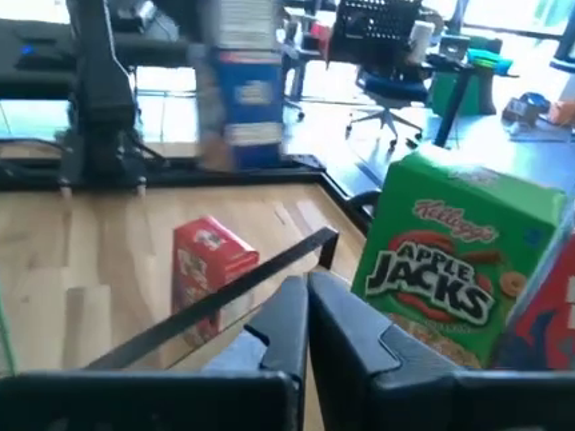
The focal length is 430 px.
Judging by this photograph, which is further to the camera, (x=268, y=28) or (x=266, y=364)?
(x=268, y=28)

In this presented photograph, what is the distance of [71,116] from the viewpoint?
60.8 cm

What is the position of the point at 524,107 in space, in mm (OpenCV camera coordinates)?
(2538, -1158, 4726)

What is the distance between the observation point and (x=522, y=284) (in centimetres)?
18.4

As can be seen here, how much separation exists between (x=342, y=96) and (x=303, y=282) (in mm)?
3853

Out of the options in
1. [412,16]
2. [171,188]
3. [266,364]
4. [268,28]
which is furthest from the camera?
[412,16]

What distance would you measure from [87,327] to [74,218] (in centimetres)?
20.5

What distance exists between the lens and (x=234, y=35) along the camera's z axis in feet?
0.87

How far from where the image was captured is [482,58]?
122.33 inches

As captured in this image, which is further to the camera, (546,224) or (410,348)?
(546,224)

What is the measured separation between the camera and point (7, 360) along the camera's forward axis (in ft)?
1.03

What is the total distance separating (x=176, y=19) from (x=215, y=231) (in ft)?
0.57

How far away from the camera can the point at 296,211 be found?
2.269 ft

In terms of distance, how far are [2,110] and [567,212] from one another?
3.295 feet

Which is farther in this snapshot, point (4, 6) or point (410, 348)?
point (4, 6)

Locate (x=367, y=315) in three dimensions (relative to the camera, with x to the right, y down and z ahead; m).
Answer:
(0.014, 0.018, 0.079)

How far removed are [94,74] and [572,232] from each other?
0.58 meters

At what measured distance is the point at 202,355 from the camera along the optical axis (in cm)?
23.7

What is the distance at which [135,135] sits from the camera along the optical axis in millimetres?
704

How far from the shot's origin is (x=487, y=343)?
200 mm

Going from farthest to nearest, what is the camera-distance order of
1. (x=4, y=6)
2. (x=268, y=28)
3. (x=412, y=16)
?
(x=4, y=6) > (x=412, y=16) > (x=268, y=28)

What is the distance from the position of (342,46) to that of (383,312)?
245.1cm

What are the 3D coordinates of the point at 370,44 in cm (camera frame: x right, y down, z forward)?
(47.6, -98.9, 252.2)
